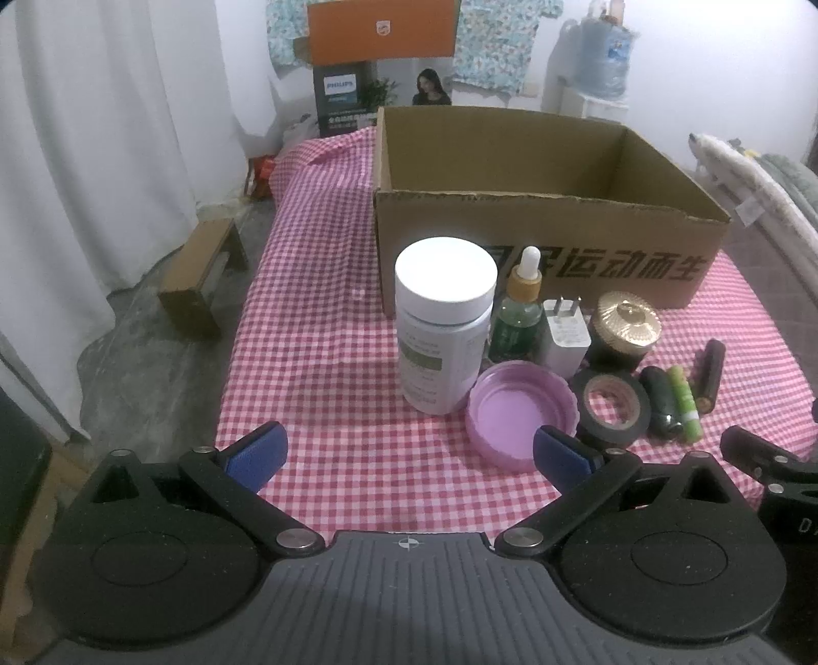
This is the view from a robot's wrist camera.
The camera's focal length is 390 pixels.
1. Is the breadth of the white round jar smaller than 10 centimeters?
Yes.
2. how far the white round jar at (444, 278) from the pink checked cloth at (313, 363)
Measure in centimetres.
Approx. 13.9 centimeters.
3. Let me know the depth of the cardboard box at (609, 211). Measure in centimetres.
Approx. 23.0 centimeters.
4. Which of the two, the pink checked cloth or the white round jar, is further from the camera?
The pink checked cloth.
